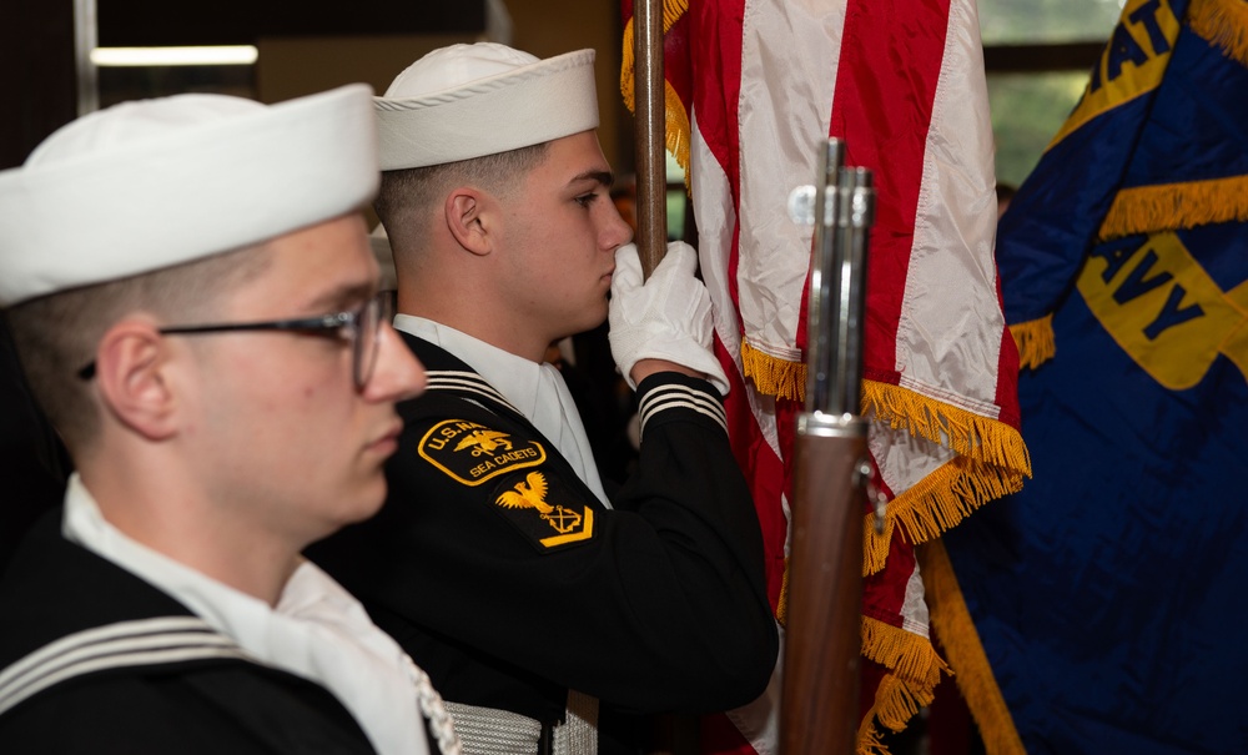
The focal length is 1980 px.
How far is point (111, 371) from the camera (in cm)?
115.4
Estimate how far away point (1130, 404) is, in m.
1.868
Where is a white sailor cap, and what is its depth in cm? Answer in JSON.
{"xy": [483, 102], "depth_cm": 160.5}
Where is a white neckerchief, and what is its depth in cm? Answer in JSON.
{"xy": [522, 392], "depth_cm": 163.3}
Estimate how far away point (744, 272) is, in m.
1.605
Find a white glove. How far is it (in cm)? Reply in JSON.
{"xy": [663, 315], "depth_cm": 157.8}
